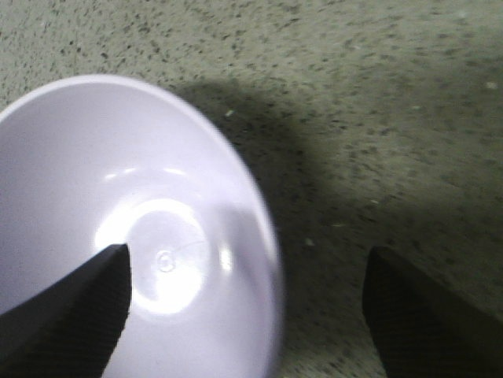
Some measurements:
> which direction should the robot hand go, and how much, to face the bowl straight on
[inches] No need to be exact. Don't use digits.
left: two inches / up: one inch
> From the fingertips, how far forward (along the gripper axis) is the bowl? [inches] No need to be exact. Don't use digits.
two inches
